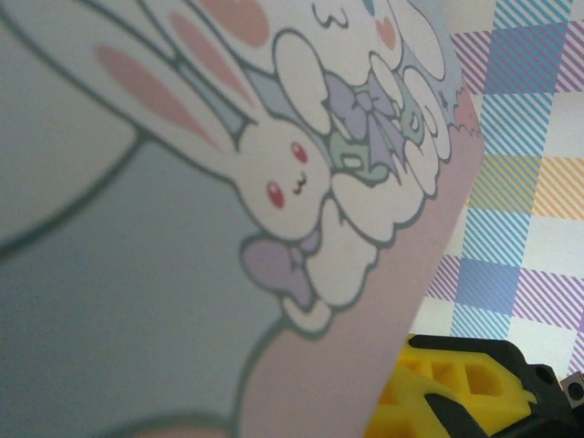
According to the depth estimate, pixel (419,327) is 68.2 centimeters from the camera.
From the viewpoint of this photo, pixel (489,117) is 53.8 centimeters away.
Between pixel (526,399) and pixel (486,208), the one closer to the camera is pixel (526,399).
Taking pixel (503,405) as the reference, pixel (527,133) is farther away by 41.3 centimeters.
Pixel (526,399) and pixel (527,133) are 52.5 centimeters apart.
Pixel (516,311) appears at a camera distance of 58.6 centimeters.
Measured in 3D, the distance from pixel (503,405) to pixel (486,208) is 53.7 centimeters.
